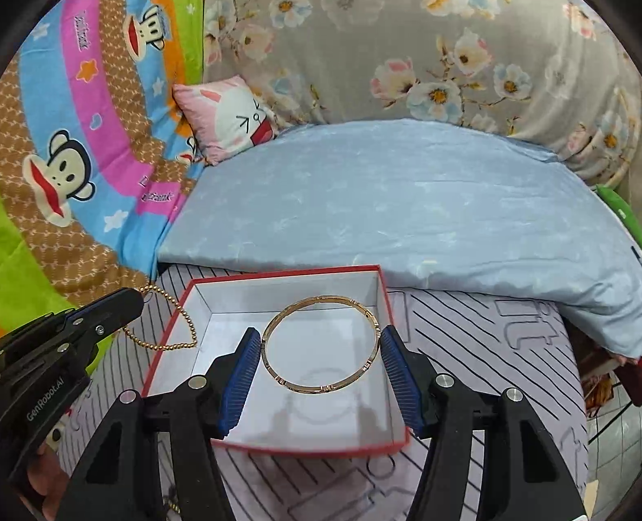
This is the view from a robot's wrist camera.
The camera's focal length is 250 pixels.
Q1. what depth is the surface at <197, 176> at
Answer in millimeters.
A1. 663 mm from the camera.

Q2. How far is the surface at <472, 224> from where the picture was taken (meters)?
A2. Looks like 0.358 m.

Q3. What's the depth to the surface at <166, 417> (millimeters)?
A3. Its depth is about 58 mm.

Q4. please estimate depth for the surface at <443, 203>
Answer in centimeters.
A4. Roughly 41.0 cm.

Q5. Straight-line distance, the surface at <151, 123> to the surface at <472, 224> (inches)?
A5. About 32.9 in, straight-line.

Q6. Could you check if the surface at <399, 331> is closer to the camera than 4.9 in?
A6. No

